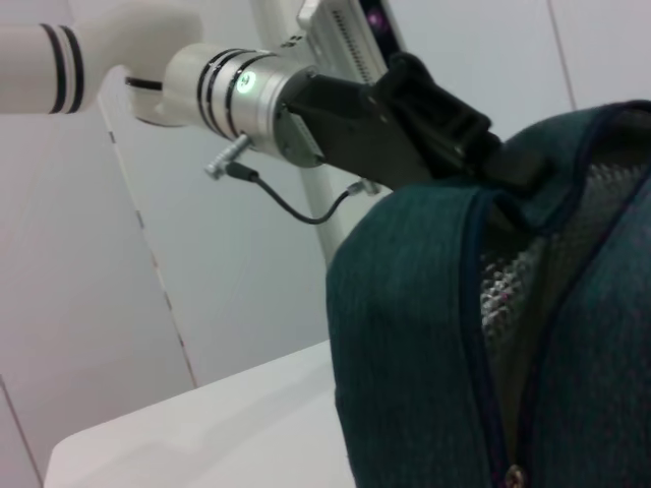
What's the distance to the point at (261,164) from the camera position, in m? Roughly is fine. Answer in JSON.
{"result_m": 1.18}
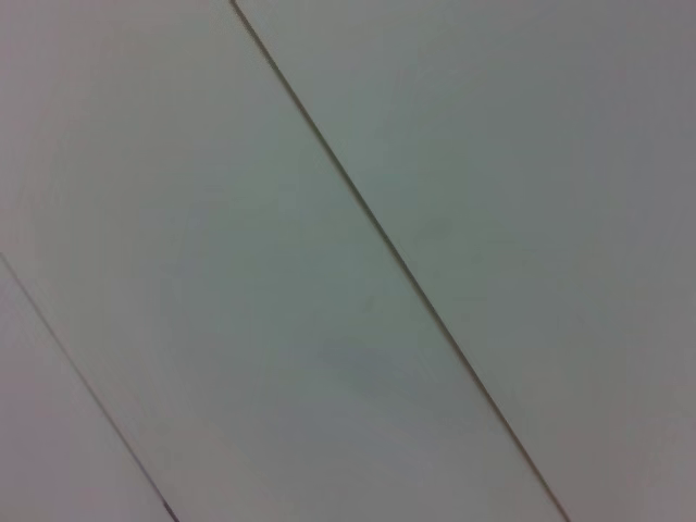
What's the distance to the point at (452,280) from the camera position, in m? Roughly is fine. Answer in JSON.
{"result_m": 0.42}
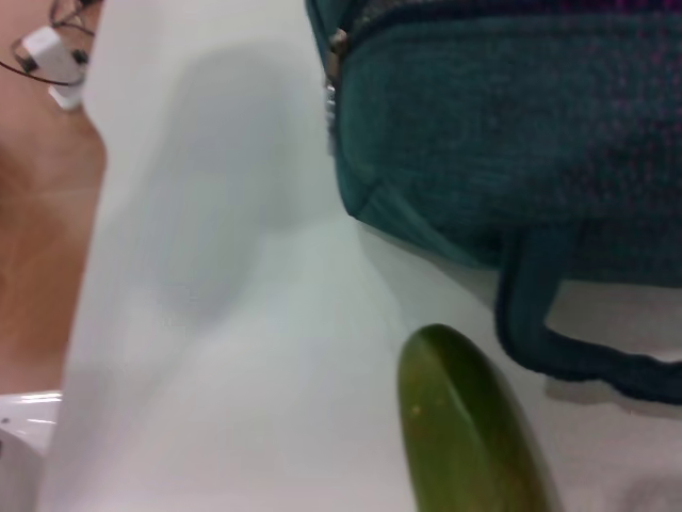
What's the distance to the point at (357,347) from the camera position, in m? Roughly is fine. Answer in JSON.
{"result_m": 0.31}
